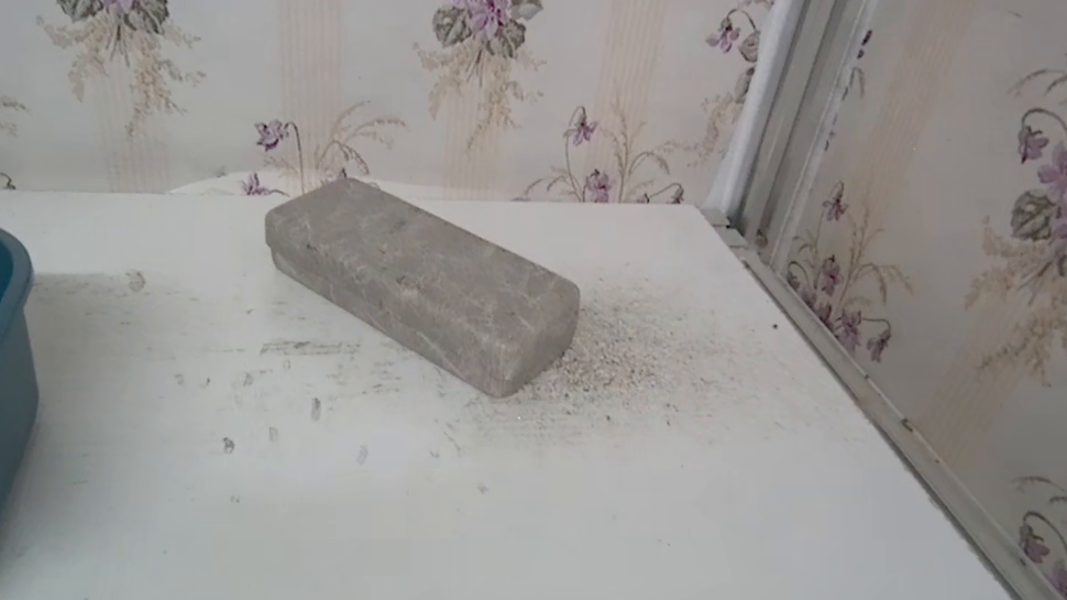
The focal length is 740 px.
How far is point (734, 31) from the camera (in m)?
0.533
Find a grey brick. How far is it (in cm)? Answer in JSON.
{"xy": [421, 285], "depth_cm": 35.2}
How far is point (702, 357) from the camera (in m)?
0.388
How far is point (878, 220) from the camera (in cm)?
45.7
